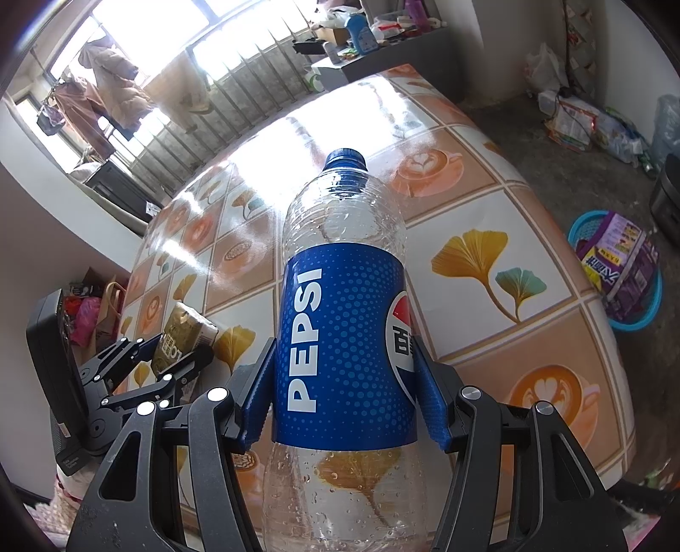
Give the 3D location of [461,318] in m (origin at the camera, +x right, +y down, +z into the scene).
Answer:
(0.061, 0.021, 0.131)

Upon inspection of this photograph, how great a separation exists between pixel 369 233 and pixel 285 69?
2334 millimetres

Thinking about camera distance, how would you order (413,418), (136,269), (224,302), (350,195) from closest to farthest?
(413,418) < (350,195) < (224,302) < (136,269)

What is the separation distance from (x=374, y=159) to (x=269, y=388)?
0.210 metres

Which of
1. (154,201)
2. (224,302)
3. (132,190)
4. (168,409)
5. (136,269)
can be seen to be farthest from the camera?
(154,201)

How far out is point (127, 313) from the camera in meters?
0.327

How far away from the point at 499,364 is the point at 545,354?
0.026m

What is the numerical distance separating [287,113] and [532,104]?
1.720 meters

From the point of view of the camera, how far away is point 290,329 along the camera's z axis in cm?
9.7

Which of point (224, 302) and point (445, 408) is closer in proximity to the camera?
point (445, 408)

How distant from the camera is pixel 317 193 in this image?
127 mm

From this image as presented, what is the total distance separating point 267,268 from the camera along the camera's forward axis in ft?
0.704

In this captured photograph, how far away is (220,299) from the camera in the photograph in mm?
224

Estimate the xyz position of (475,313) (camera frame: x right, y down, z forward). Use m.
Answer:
(0.068, 0.018, 0.128)

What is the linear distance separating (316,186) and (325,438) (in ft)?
0.382

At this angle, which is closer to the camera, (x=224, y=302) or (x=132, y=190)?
(x=224, y=302)

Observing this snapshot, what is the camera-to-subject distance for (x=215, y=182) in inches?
15.02

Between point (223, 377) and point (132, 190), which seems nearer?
point (223, 377)

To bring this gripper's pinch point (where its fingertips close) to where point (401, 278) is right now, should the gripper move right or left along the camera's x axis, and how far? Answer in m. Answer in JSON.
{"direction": "right", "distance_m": 0.022}

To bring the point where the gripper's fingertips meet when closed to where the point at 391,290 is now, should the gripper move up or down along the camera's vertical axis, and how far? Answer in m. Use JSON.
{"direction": "up", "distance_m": 0.032}

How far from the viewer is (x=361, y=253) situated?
10.5cm

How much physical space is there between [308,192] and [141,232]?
5.452 feet

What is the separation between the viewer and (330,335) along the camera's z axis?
0.090 metres

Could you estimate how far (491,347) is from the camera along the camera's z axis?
116mm

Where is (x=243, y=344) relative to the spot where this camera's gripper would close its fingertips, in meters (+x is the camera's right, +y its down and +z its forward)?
(-0.083, 0.013, 0.058)

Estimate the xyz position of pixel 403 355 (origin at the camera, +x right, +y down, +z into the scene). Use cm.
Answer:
(2.1, 2.9, 9.5)

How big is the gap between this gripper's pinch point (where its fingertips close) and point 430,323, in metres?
0.046
